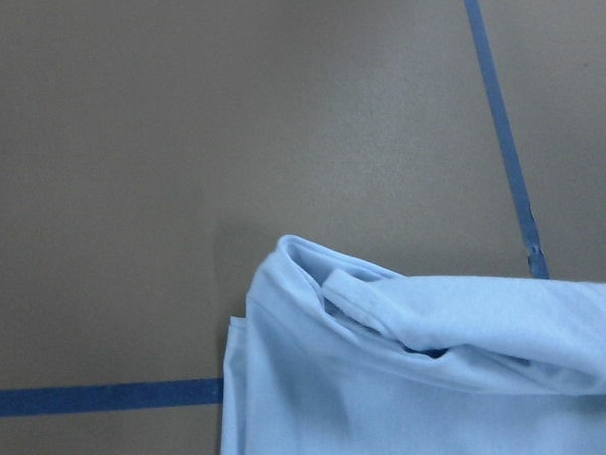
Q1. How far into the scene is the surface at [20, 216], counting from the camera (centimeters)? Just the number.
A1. 20.7

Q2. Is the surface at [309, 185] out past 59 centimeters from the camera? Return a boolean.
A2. False

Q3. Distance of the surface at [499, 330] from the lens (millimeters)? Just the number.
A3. 209

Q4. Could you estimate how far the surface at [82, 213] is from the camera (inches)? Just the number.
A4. 8.4

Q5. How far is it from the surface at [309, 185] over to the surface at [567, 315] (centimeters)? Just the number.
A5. 13.6

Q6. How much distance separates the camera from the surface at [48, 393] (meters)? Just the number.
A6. 0.186

